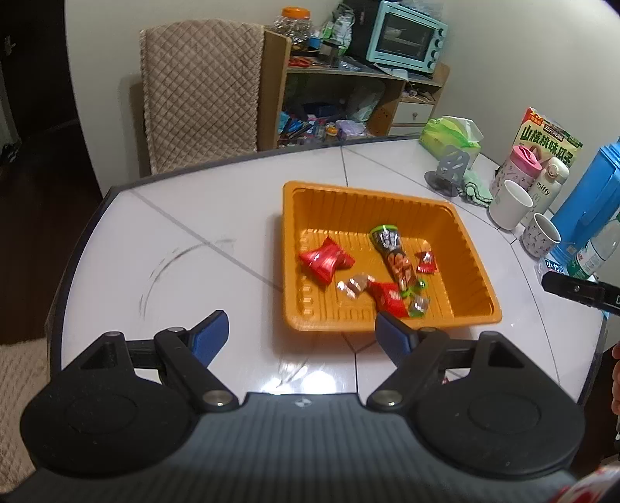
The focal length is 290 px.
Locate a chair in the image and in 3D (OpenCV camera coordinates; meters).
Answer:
(202, 93), at (-0.360, -0.540, 0.885)

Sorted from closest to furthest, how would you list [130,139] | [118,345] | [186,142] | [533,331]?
[118,345] → [533,331] → [186,142] → [130,139]

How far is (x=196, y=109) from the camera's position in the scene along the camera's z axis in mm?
919

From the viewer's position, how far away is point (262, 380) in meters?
0.280

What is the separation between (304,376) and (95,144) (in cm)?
131.8

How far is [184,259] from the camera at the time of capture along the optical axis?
14.21 inches

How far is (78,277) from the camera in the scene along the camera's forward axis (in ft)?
1.007

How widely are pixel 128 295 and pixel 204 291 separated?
10.2cm

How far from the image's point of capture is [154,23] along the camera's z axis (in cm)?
74.9

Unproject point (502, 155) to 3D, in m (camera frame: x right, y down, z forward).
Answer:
(0.944, -0.421, 1.082)

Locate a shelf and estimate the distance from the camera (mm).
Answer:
(349, 96), 1339 mm

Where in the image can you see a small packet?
(425, 262)

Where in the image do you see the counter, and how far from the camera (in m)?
(194, 240), 0.383 m

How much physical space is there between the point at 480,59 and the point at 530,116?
0.736 meters

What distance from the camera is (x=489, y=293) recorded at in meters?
0.318

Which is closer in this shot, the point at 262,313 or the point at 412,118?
the point at 262,313

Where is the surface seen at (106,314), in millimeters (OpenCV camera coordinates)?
(-240, 86, 287)

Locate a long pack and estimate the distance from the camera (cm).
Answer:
(393,258), 38.9 cm

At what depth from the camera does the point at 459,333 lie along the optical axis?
1.150ft

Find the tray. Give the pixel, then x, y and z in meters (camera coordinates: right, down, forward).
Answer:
[390, 201], at (0.129, -0.064, 0.410)

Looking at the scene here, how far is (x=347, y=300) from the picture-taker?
1.174 ft

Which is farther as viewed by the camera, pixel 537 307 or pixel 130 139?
pixel 130 139

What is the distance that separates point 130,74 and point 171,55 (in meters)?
0.303
